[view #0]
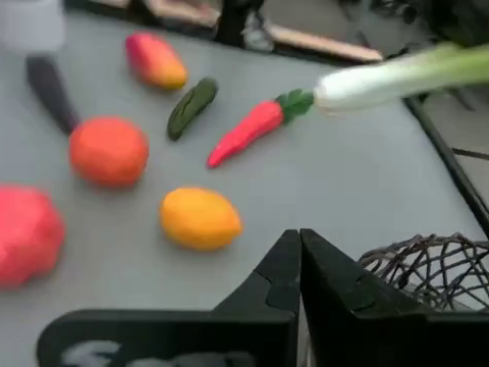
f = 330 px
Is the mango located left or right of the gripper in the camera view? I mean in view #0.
Left.

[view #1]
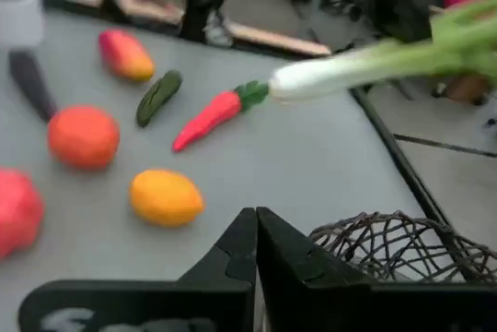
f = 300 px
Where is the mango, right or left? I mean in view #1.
Left.

